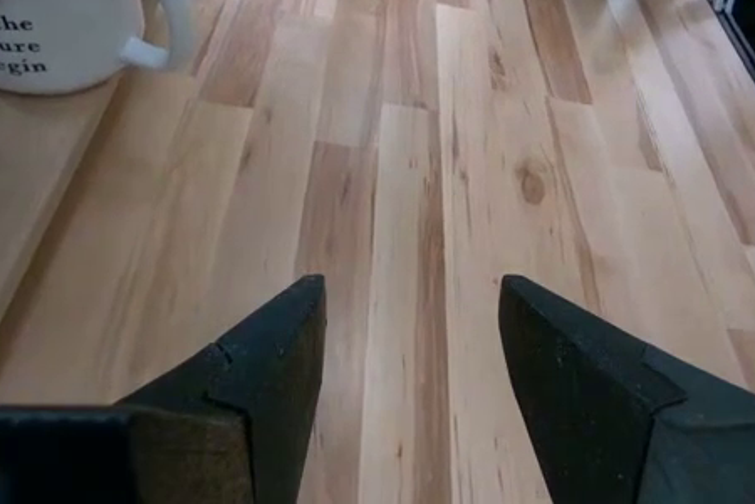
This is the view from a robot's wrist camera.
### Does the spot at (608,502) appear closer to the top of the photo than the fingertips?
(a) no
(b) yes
a

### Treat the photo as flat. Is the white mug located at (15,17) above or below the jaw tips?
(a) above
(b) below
a

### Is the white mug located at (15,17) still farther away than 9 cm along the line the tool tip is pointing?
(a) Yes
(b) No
a

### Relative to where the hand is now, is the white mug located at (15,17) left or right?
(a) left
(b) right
a

